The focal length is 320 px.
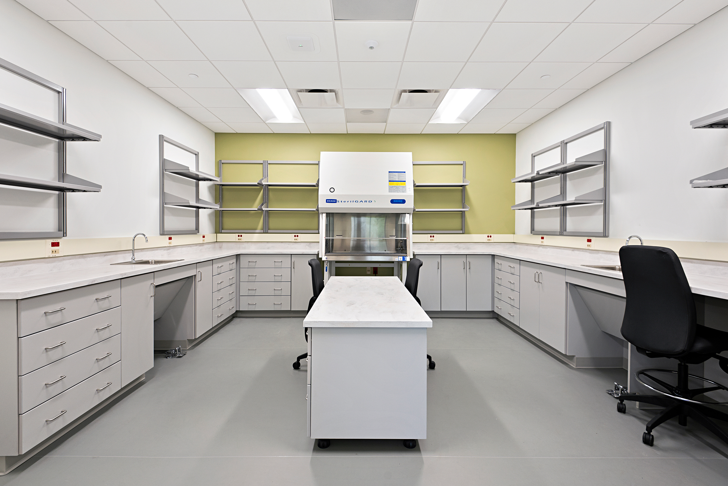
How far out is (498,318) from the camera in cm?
439

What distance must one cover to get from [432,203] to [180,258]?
3569 mm

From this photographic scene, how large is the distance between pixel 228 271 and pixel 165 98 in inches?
85.2

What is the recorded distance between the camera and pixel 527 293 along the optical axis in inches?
138

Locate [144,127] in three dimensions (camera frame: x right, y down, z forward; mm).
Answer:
(-2333, -1231, 3393)

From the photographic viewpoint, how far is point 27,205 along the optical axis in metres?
2.19

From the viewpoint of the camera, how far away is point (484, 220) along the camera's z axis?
5059 mm

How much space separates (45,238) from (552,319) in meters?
4.19

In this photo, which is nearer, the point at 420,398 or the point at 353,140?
the point at 420,398

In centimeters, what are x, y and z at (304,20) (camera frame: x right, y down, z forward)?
(-44, -164, 235)

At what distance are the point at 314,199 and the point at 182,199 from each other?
1.82 m

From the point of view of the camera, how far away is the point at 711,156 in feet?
7.34

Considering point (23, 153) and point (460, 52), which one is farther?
point (460, 52)

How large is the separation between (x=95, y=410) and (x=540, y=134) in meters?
5.39

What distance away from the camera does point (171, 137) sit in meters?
3.93

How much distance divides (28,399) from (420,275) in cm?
377

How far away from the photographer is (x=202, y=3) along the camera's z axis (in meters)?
2.17

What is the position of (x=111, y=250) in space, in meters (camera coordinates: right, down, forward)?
(-2.29, 0.07, 2.90)

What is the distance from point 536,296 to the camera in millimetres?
3307

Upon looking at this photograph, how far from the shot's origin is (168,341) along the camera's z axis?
3.22 meters

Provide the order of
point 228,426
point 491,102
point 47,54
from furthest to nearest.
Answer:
1. point 491,102
2. point 47,54
3. point 228,426

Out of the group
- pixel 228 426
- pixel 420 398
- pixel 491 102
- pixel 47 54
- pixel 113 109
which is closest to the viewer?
pixel 420 398

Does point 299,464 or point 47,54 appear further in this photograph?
point 47,54
